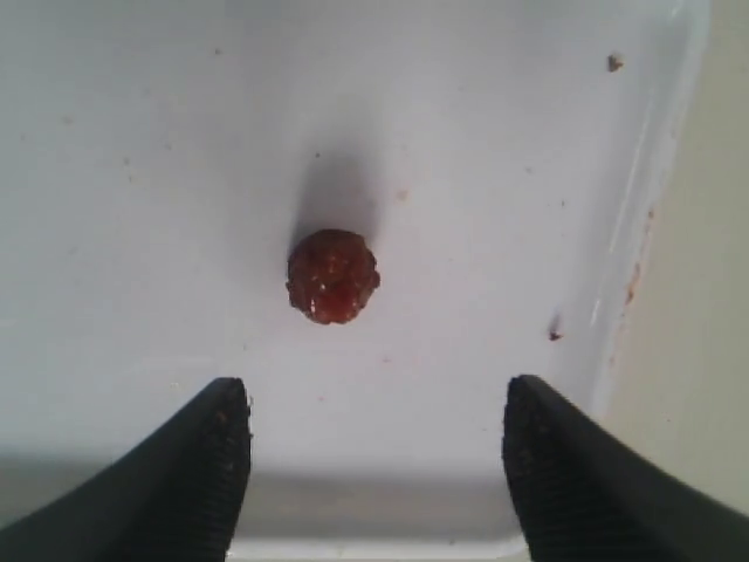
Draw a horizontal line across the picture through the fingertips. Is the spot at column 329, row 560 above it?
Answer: no
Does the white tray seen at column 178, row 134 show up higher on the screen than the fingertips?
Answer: yes
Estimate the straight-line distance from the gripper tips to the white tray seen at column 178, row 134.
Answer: 0.081 metres
